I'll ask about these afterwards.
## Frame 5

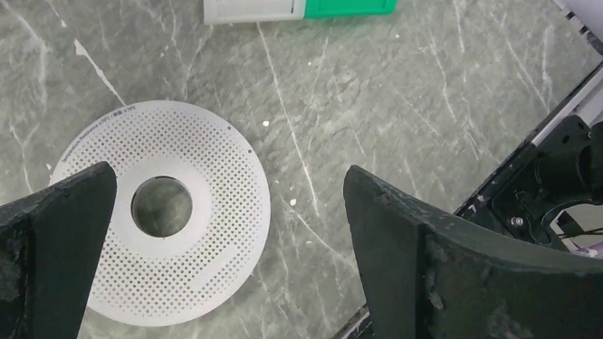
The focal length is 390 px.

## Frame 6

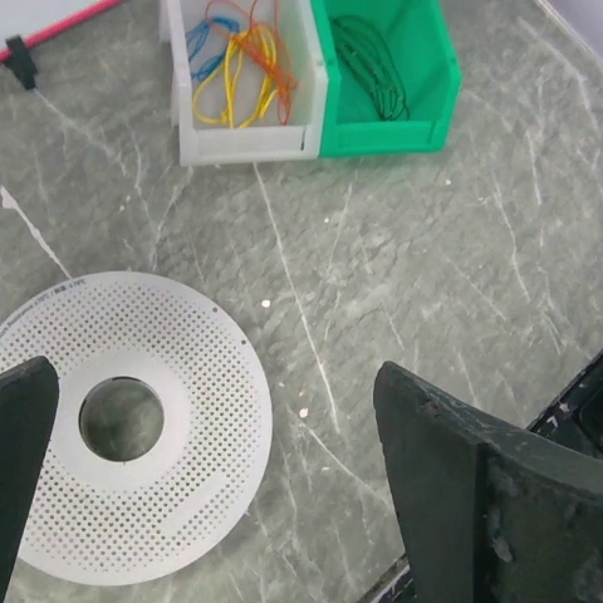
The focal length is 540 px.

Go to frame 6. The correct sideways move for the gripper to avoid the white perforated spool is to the right.
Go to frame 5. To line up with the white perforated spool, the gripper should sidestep left.
